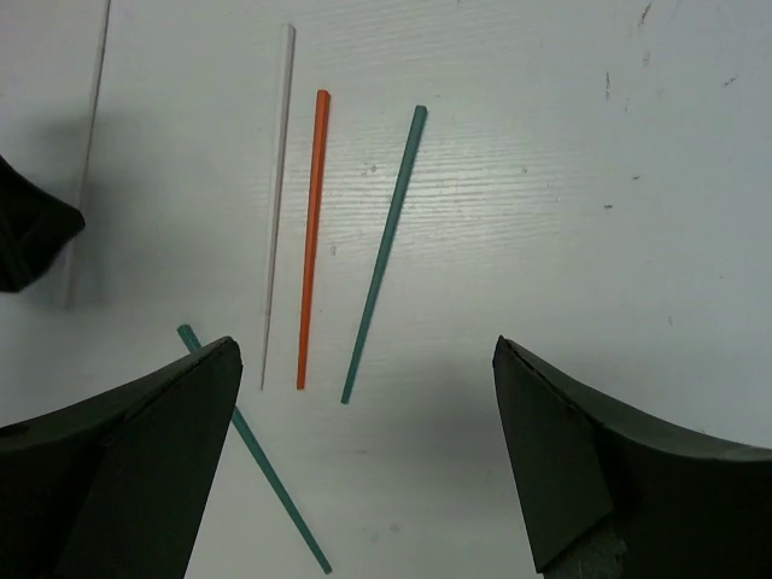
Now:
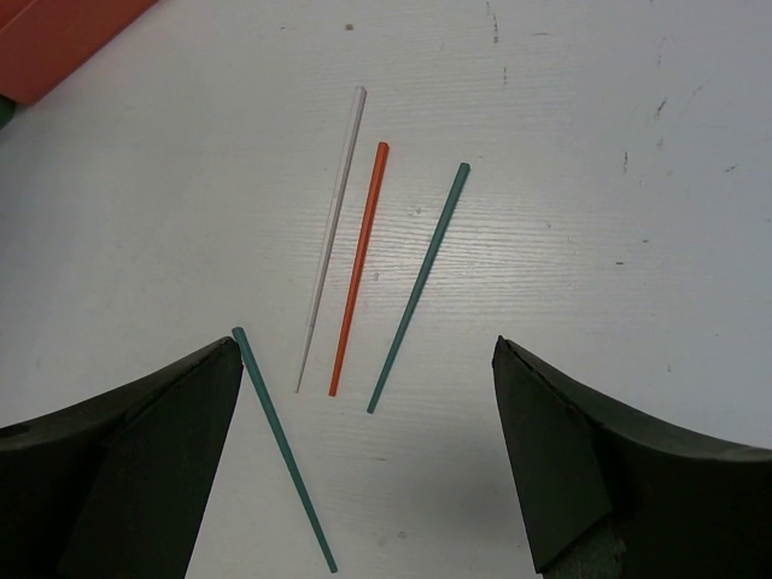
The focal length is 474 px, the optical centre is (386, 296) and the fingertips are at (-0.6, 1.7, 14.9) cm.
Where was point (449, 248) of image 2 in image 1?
[413, 208]
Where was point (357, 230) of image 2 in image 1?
[305, 199]
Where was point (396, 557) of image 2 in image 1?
[390, 551]
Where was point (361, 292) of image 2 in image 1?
[318, 270]
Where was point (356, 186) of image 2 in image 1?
[297, 146]
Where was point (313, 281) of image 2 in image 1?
[262, 263]
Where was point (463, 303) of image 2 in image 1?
[435, 270]
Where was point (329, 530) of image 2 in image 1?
[317, 530]
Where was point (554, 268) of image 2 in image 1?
[534, 220]
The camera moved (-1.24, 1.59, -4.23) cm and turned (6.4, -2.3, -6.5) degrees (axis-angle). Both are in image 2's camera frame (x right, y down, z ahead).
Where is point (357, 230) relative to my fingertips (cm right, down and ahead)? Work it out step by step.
In image 1: (305, 199)
Lens distortion: small
Corrected for the turn = (305, 199) rotated by (-6.4, 2.3, 6.5) degrees = (334, 246)
Parallax in x = 334 − 357 = -23 px
Pixels from centre = 334 − 386 = -52 px
Depth = (focal length × move right − pixels from centre × move ahead) ÷ parallax = (474 × (-1.24) − (-52) × (-4.23)) ÷ (-23) = (-587.76 − 219.96) ÷ (-23) = -807.72 ÷ (-23) = 35.1 cm
Right of the camera = (x − centre x) × depth ÷ focal length = (357 − 386) × 35.1 ÷ 474 = -2.1 cm
Down from the camera = (y − centre y) × depth ÷ focal length = (230 − 296) × 35.1 ÷ 474 = -4.9 cm
From the fingertips = (right, down, depth) − fingertips = (-2.1, -4.9, 35.1) − (-0.6, 1.7, 14.9) = (-1.5, -6.6, 20.2) cm
Would closing now pinch that exact spot? no
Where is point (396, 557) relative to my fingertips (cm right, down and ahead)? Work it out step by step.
In image 1: (390, 551)
Lens distortion: small
Corrected for the turn = (390, 551) rotated by (-6.4, 2.3, 6.5) degrees = (376, 624)
Parallax in y = 624 − 557 = 67 px
Pixels from centre = 624 − 296 = 328 px
Depth = (focal length × move down − pixels from centre × move ahead) ÷ parallax = (474 × 1.59 − 328 × (-4.23)) ÷ 67 = (753.66 − (-1387.44)) ÷ 67 = 2141.1 ÷ 67 = 32.0 cm
Right of the camera ≈ 0.7 cm
Down from the camera ≈ 17.9 cm
From the fingertips = (right, down, depth) − fingertips = (0.7, 17.9, 32.0) − (-0.6, 1.7, 14.9) = (1.3, 16.2, 17.1) cm
Would closing now pinch that exact spot? no
